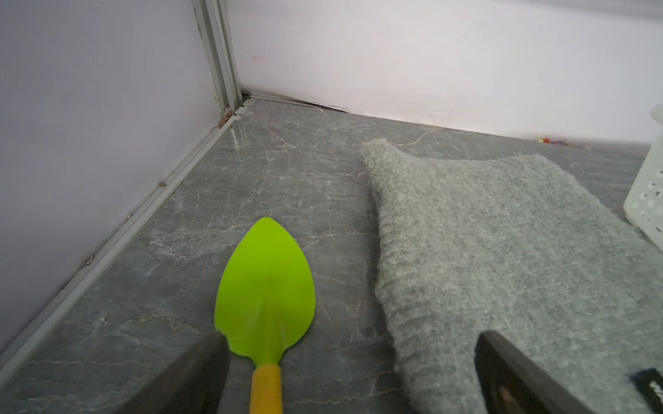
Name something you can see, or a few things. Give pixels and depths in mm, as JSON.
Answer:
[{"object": "folded grey scarf", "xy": [515, 250], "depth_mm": 190}, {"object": "green trowel", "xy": [266, 290], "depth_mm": 208}]

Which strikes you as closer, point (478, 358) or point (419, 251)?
point (478, 358)

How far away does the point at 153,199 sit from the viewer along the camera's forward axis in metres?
0.283

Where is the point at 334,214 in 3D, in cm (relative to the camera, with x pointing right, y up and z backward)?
(0.4, -0.7, -26.8)

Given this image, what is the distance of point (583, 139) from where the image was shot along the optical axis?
1.333 feet

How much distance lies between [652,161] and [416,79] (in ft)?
0.908

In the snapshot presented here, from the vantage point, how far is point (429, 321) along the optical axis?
0.147 m

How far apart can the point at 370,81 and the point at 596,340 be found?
36.6 cm

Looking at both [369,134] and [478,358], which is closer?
[478,358]

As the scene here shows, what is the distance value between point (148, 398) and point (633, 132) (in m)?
0.637

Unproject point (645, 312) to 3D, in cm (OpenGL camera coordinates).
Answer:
(20.4, -6.4, -15.9)

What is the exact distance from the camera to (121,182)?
0.267m

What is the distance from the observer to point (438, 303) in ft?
0.506

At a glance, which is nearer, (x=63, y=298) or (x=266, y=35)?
(x=63, y=298)

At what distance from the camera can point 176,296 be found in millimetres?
207

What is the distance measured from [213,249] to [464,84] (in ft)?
1.303

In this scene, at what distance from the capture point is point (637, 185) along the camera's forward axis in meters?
0.258

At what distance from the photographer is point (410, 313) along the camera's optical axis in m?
0.152
